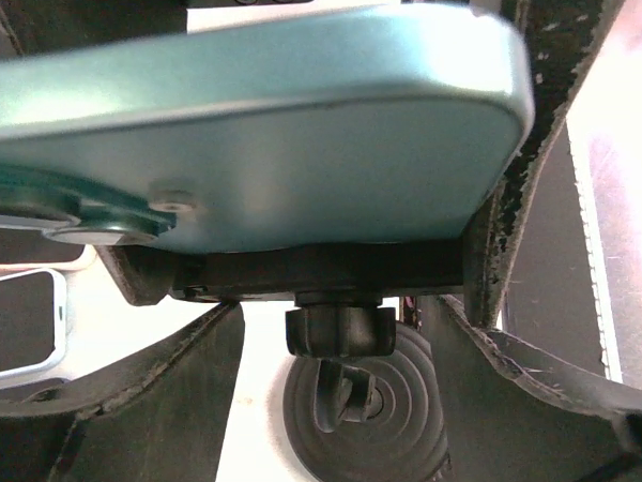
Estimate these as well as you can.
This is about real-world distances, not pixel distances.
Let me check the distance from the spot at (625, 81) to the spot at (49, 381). 497 millimetres.
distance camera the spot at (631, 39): 380 millimetres.
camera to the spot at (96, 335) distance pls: 341 millimetres.
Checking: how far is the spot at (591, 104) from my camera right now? 361 millimetres.
